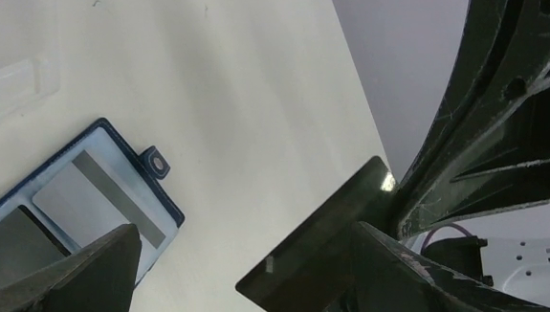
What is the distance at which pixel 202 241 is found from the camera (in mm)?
344

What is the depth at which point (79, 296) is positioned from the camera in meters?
0.090

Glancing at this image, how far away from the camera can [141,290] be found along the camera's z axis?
0.934 feet

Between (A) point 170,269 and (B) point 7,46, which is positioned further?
(A) point 170,269

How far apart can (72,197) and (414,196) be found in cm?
20.1

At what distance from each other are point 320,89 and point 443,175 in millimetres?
431

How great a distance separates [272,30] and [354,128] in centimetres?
21.9

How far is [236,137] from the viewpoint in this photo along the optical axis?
41.9 cm

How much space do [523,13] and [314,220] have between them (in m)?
0.120

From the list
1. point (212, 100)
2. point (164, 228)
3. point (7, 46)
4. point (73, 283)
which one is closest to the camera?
point (73, 283)

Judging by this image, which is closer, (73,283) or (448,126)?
(73,283)

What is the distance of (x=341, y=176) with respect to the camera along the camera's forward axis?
587 mm

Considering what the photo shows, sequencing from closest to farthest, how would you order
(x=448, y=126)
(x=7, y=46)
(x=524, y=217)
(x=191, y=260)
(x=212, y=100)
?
1. (x=448, y=126)
2. (x=7, y=46)
3. (x=191, y=260)
4. (x=212, y=100)
5. (x=524, y=217)

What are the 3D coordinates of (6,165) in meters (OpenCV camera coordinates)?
(-0.161, 0.005, 0.235)

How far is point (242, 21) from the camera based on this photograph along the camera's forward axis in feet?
1.597

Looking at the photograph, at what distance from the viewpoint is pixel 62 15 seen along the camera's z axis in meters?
0.295

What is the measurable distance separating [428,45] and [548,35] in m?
0.630

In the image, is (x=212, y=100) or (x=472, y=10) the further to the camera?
(x=212, y=100)

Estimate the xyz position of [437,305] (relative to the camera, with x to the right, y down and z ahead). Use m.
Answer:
(0.031, 0.029, 0.079)

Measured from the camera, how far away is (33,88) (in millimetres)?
227

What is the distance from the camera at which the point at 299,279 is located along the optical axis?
188 millimetres

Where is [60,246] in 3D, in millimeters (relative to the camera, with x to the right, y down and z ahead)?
(-130, 55, 239)

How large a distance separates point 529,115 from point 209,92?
28.0cm
